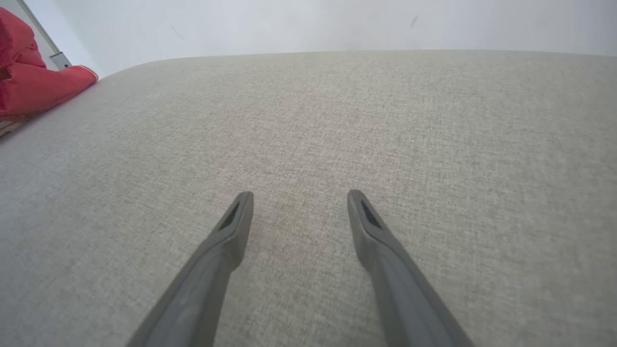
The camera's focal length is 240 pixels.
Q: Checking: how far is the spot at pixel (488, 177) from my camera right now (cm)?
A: about 10.6cm
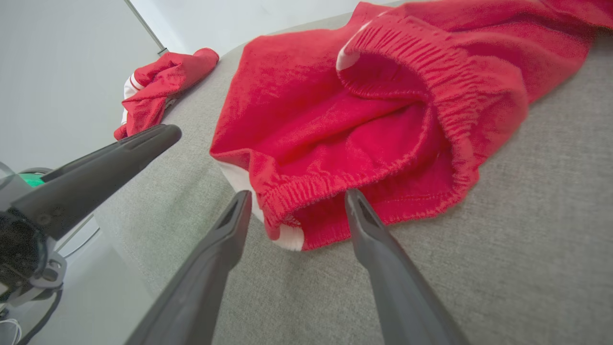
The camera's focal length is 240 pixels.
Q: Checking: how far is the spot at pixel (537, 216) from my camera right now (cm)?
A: about 9.2cm
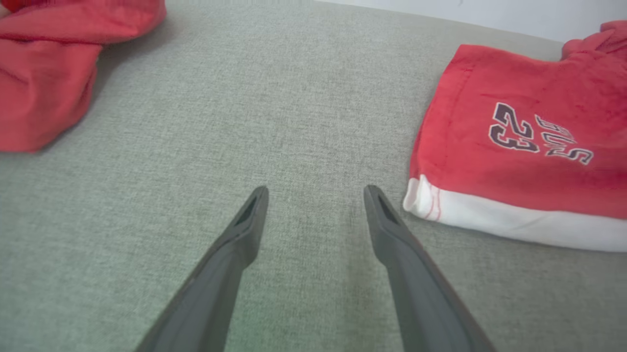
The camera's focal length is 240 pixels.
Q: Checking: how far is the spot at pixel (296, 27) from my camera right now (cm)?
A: about 23.7cm
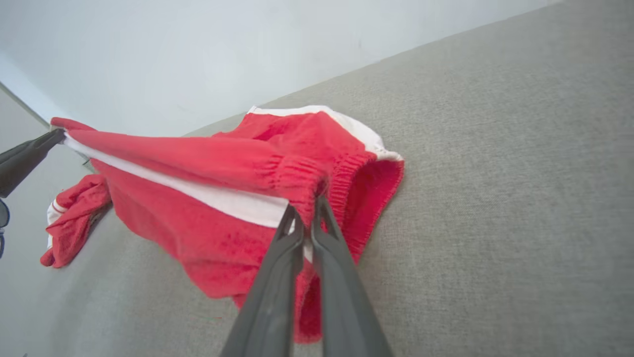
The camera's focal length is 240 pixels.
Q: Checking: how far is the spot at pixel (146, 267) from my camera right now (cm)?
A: about 25.7cm
